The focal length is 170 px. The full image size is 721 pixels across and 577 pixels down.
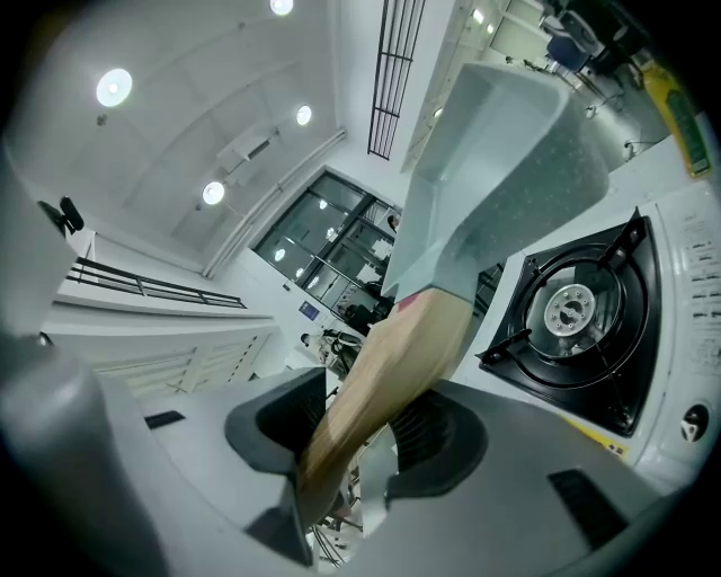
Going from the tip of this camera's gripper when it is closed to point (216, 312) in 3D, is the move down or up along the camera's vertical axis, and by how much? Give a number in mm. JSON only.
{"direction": "down", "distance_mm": 349}

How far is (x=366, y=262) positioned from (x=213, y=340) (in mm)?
3804

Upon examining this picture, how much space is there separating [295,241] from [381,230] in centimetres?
252.5

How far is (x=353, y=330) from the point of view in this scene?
4.03 metres

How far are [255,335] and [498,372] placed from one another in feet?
13.16

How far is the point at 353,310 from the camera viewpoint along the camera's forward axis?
11.235 ft

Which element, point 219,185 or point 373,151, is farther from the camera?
point 373,151

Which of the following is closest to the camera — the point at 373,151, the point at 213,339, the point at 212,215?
the point at 213,339

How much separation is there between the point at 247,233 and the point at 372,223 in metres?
3.61

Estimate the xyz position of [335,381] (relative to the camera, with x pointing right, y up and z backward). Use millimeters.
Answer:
(-481, -2004, -3302)

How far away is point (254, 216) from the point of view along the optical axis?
4.23 m

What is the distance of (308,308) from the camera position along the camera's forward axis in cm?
410.9

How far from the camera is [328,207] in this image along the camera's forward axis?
501.0 cm

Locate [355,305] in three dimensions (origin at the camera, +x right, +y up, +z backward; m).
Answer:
(-0.053, -0.400, -3.451)

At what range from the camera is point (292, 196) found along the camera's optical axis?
15.434 feet

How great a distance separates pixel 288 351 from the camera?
12.754ft

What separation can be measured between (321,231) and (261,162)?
268.6 cm

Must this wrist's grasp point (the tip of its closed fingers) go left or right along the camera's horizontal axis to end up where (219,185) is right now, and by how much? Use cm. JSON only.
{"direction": "left", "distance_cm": 309.9}

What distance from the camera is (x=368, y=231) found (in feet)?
15.76

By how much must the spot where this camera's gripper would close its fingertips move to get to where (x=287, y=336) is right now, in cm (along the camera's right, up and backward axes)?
(-173.1, -118.8, -385.5)

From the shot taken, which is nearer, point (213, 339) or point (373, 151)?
point (213, 339)

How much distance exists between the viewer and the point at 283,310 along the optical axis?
4.09 m

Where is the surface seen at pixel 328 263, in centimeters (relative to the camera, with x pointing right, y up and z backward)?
(-80.6, 63.3, -457.0)

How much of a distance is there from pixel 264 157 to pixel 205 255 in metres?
3.31

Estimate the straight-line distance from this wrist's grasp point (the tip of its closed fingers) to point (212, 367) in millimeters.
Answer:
4241

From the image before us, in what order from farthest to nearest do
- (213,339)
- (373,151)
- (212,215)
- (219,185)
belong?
(373,151) > (212,215) > (219,185) > (213,339)

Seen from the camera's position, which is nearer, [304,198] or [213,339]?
[213,339]
